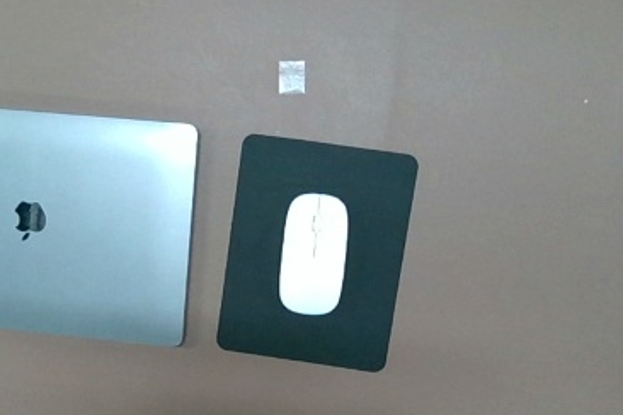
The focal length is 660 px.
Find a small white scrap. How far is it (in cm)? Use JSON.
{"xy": [290, 72], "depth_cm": 60.3}
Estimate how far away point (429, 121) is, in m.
0.600
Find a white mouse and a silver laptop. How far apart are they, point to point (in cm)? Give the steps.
White mouse: pixel (317, 218), depth ≈ 61.7 cm
Silver laptop: pixel (29, 221), depth ≈ 62.7 cm
Difference in the image plane ≈ 27.2 cm
Depth difference = 62.7 − 61.7 = 1.0 cm
Distance = √(difference in the image plane² + depth difference²) = √(27.2² + 1.0²) = 27.2 cm
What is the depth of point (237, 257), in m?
0.627
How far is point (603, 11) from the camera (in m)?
0.577
